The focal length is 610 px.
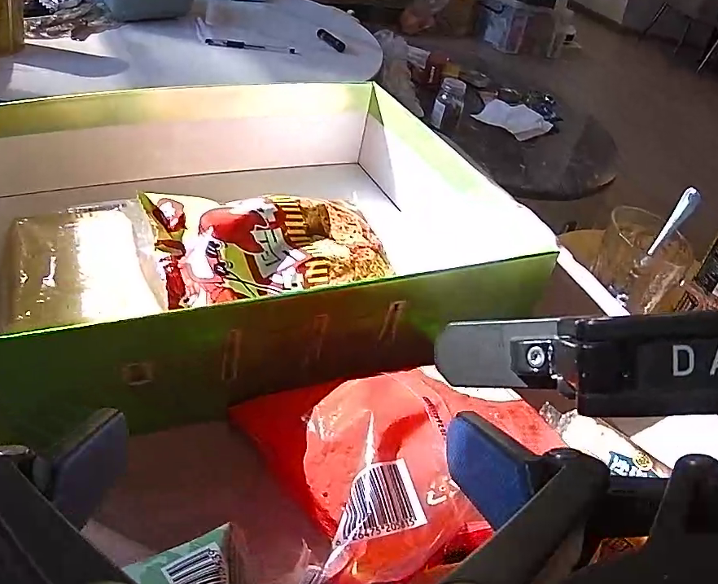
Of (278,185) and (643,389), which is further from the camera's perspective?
(278,185)

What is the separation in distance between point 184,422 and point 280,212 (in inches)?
4.29

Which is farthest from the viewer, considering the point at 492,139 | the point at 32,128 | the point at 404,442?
the point at 492,139

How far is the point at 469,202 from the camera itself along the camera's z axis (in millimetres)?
346

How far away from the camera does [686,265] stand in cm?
48.2

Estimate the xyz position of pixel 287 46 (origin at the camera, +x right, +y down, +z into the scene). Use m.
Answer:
(-0.109, -0.401, 0.936)

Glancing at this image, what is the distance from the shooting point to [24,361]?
19.1 centimetres

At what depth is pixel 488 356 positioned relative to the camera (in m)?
0.148

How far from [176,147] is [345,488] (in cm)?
26.4

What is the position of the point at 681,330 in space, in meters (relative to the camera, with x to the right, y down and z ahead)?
(0.059, 0.007, 0.099)

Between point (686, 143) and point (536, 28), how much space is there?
885 millimetres

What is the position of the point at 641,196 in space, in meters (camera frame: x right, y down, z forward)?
(0.976, -0.316, 1.922)

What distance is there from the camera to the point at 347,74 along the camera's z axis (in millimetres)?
885

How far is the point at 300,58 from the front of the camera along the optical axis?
0.904 metres

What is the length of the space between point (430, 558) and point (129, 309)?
169 mm

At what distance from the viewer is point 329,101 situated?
41.4cm

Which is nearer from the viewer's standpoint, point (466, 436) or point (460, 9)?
point (466, 436)

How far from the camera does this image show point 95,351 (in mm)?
203

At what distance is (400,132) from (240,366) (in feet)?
0.727

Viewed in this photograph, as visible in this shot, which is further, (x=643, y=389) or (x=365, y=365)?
(x=365, y=365)

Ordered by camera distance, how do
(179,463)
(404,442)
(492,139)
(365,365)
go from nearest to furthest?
(404,442) < (179,463) < (365,365) < (492,139)

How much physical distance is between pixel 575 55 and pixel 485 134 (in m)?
2.484

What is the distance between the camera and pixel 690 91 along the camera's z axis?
10.724ft
